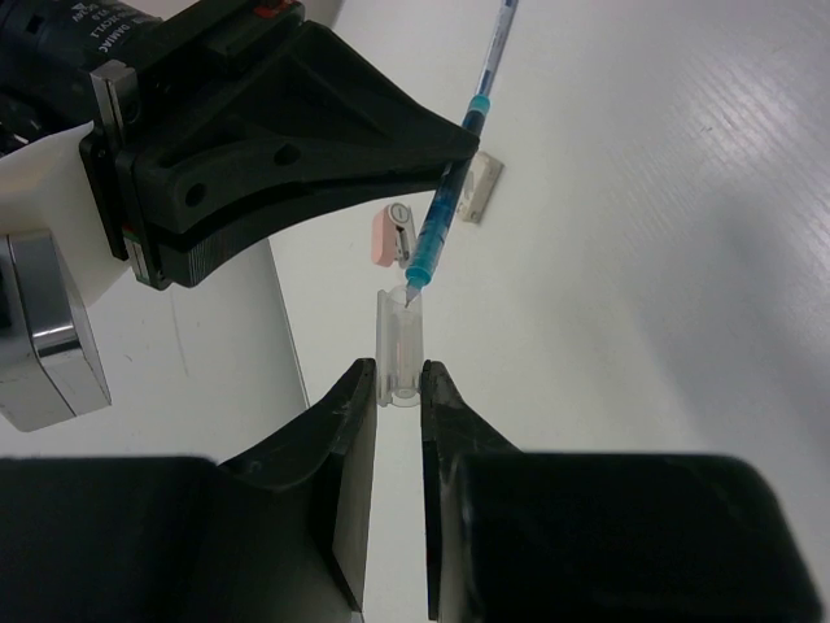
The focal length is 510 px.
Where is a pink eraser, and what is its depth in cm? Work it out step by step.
Pixel: (384, 249)
Edge pixels: (383, 208), (383, 266)
Span in the image = 266 - 208 = 58 px
True span ≈ 5.9 cm
Depth = focal length × true span / span in the image = 510 × 5.9 / 58 = 51.9 cm
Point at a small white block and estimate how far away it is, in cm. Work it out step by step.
Pixel: (485, 169)
Edge pixels: (464, 219), (491, 156)
Span in the image = √((491 - 464)² + (219 - 156)²) = 69 px
True span ≈ 5.4 cm
Depth = focal length × true span / span in the image = 510 × 5.4 / 69 = 39.9 cm
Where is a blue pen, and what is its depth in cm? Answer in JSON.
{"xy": [442, 210], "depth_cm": 18.4}
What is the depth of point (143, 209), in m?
0.15
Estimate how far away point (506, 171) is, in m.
0.40
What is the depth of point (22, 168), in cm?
12.8
